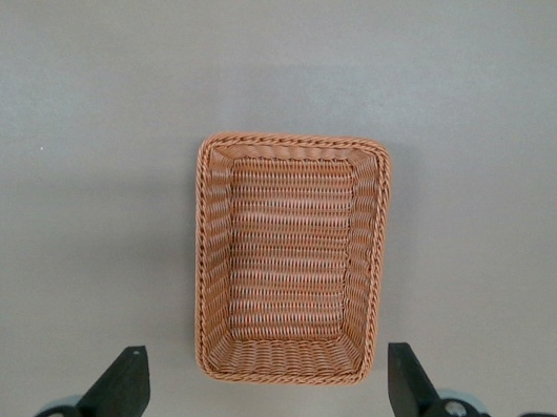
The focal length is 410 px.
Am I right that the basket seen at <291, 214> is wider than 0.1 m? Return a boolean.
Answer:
true
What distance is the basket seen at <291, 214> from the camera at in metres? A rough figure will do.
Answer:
0.58 m
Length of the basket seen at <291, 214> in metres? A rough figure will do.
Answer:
0.34 m
